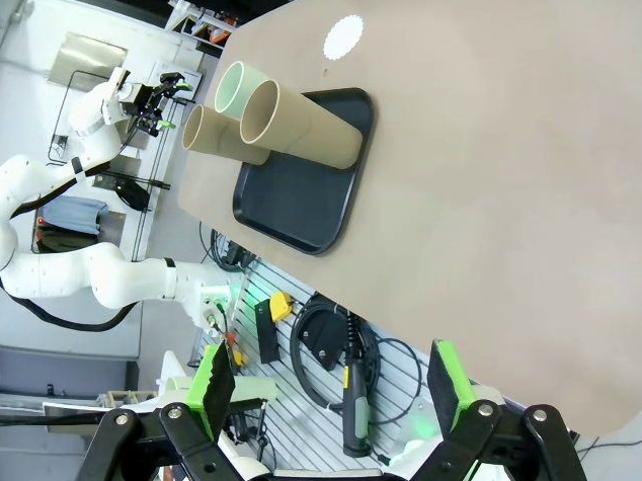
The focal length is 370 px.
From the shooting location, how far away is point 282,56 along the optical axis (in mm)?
737

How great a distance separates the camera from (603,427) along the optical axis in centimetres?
22.7

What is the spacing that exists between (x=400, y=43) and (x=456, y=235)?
309mm

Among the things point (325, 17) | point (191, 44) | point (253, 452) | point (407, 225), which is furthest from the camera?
point (191, 44)

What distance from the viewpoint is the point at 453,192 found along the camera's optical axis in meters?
0.395

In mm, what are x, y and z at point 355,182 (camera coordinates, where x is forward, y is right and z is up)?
(507, 49, 81)

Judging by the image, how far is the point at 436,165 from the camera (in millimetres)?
415

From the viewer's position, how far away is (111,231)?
383.9cm

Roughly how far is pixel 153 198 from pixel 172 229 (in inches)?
28.93

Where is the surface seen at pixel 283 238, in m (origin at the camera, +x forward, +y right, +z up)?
(0.603, -0.063, 0.003)

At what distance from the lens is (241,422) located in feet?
2.843

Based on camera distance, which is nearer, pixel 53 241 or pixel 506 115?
pixel 506 115

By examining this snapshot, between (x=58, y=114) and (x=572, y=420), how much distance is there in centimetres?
443.3

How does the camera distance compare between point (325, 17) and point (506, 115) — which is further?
point (325, 17)

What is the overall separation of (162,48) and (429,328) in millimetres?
4378

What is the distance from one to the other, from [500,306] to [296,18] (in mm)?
734

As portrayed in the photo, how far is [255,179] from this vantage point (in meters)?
0.718

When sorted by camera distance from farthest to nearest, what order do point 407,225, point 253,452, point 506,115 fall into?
point 253,452 > point 407,225 > point 506,115

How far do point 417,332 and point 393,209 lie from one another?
15.7 cm

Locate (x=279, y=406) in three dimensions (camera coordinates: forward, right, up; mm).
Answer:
(790, -97, -388)

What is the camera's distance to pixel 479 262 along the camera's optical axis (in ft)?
1.179

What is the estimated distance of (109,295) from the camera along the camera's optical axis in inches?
30.48

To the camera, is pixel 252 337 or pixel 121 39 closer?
pixel 252 337
